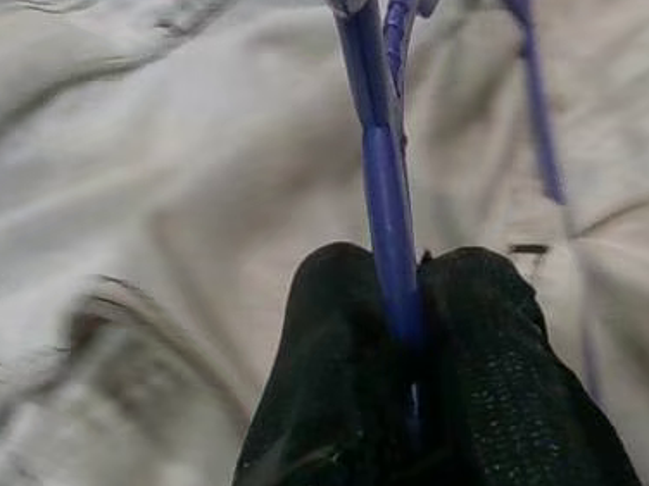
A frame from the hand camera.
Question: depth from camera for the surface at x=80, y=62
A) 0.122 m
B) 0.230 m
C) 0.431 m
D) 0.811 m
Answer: B) 0.230 m

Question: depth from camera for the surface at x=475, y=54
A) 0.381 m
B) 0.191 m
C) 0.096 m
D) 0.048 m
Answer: B) 0.191 m

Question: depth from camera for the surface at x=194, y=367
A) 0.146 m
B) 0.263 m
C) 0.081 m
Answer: A) 0.146 m

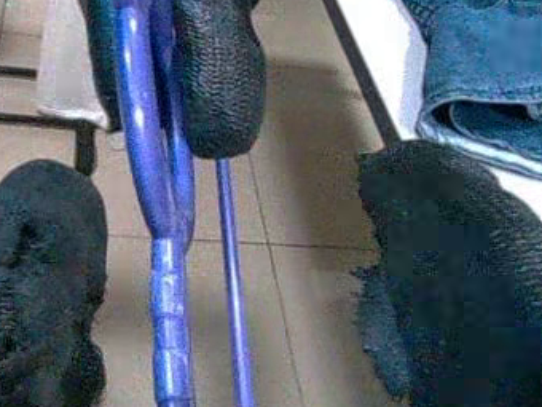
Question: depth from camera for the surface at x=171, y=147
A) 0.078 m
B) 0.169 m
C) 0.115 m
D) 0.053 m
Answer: C) 0.115 m

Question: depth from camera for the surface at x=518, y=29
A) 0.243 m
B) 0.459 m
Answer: B) 0.459 m

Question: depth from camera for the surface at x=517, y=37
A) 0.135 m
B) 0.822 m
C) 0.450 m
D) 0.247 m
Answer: C) 0.450 m

